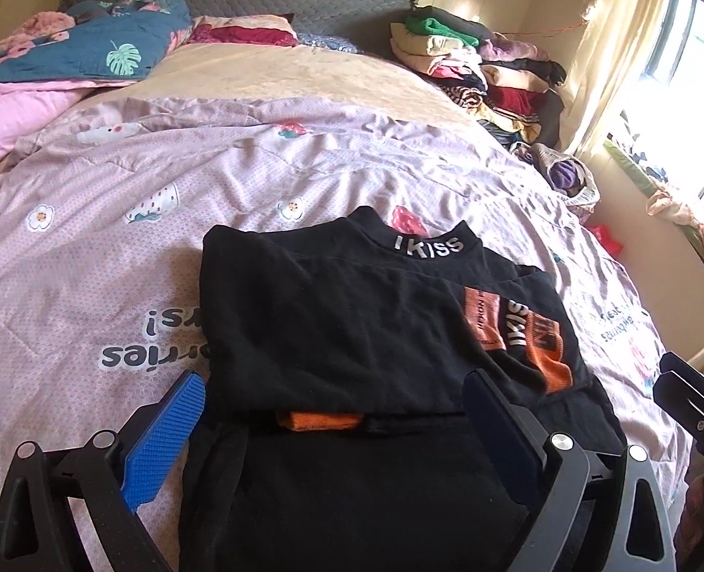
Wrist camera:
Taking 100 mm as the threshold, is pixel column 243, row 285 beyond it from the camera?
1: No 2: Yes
2
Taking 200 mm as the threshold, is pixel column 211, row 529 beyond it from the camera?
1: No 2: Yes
1
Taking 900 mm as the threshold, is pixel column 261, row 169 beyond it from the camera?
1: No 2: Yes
1
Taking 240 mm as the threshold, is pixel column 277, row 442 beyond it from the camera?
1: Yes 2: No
2
